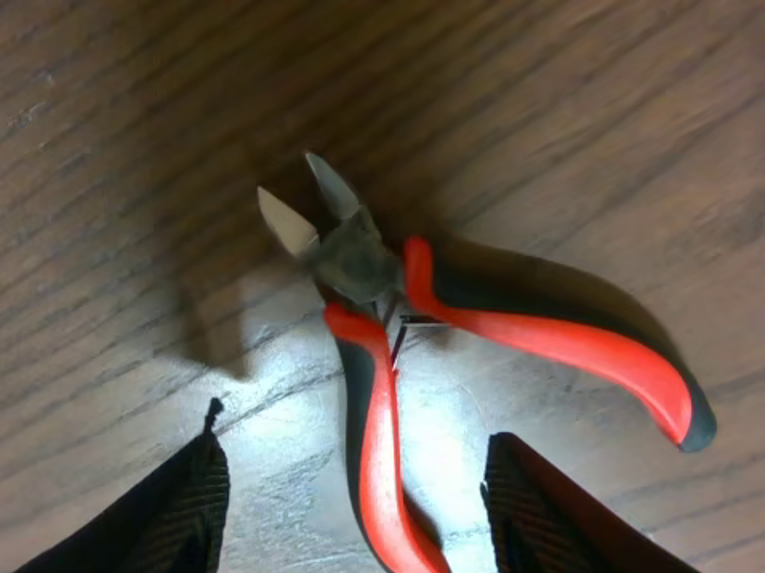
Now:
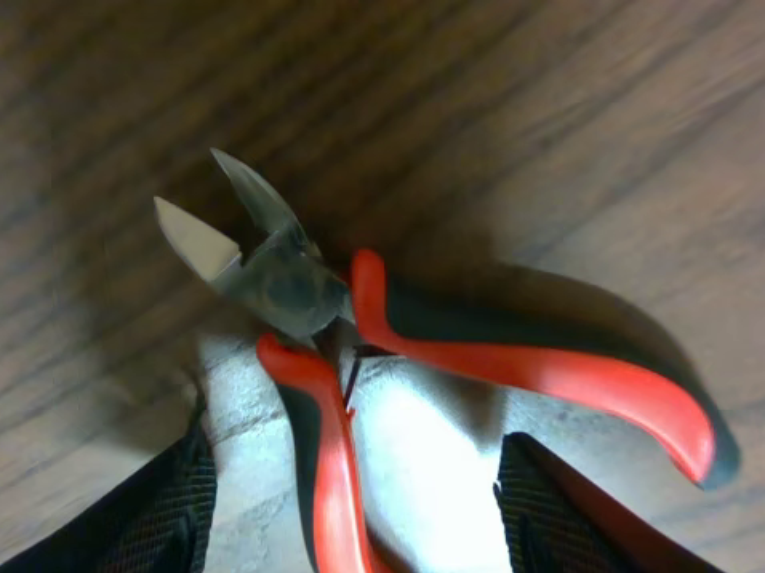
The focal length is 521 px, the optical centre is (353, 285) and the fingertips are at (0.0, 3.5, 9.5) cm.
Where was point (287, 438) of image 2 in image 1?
[339, 395]
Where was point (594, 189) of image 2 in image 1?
[595, 196]
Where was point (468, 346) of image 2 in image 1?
[496, 316]
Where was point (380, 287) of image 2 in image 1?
[428, 265]
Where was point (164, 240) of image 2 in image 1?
[261, 220]
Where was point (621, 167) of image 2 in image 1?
[617, 179]
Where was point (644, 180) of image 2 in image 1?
[635, 190]
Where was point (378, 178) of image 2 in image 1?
[425, 181]
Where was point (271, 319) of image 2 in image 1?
[340, 287]
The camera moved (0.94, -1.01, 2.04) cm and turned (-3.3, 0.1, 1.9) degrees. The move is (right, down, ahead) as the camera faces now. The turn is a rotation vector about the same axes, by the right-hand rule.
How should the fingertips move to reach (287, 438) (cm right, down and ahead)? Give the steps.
In image 1: (339, 395)
Lens distortion: small
Corrected for the turn = (339, 395) rotated by (3.3, -0.1, -1.9) degrees = (341, 364)
Disparity in y = 364 - 438 = -74 px
Pixels from centre = 364 - 285 = 79 px
Depth = (focal length × move down - pixels from centre × move ahead) / disparity = (521 × (-1.01) - 79 × 2.04) / (-74) = (-526.21 - 161.16) / (-74) = -687.37 / (-74) = 9.3 cm
Right of the camera = (x - centre x) × depth / focal length = (287 - 353) × 9.3 / 521 = -1.2 cm
Down from the camera = (y - centre y) × depth / focal length = (438 - 285) × 9.3 / 521 = 2.7 cm
Offset = (right, down, depth) - fingertips = (-1.2, 2.7, 9.3) - (0.0, 3.5, 9.5) = (-1.2, -0.8, -0.2) cm
Would the fingertips close on that exact spot? yes
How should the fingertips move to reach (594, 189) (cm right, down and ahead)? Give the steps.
In image 1: (595, 196)
Lens distortion: small
Corrected for the turn = (595, 196) rotated by (3.3, -0.1, -1.9) degrees = (593, 157)
Disparity in y = 157 - 189 = -32 px
Pixels from centre = 157 - 285 = -128 px
Depth = (focal length × move down - pixels from centre × move ahead) / disparity = (521 × (-1.01) - (-128) × 2.04) / (-32) = (-526.21 - (-261.12)) / (-32) = -265.09 / (-32) = 8.3 cm
Right of the camera = (x - centre x) × depth / focal length = (594 - 353) × 8.3 / 521 = 3.8 cm
Down from the camera = (y - centre y) × depth / focal length = (189 - 285) × 8.3 / 521 = -1.5 cm
Offset = (right, down, depth) - fingertips = (3.8, -1.5, 8.3) - (0.0, 3.5, 9.5) = (3.8, -5.0, -1.2) cm
Would the fingertips close on that exact spot? no
